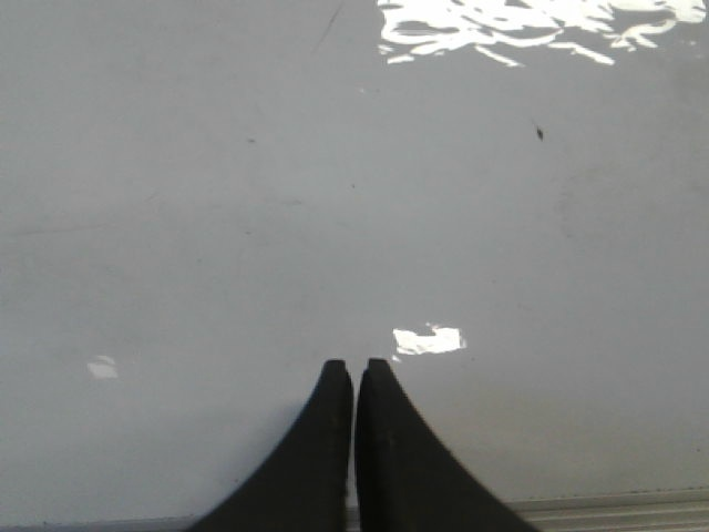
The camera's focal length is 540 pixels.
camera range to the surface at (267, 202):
15 centimetres
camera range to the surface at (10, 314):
15 centimetres
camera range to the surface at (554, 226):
15 centimetres
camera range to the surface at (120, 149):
16 centimetres
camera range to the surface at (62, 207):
15 centimetres
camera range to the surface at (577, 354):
15 centimetres
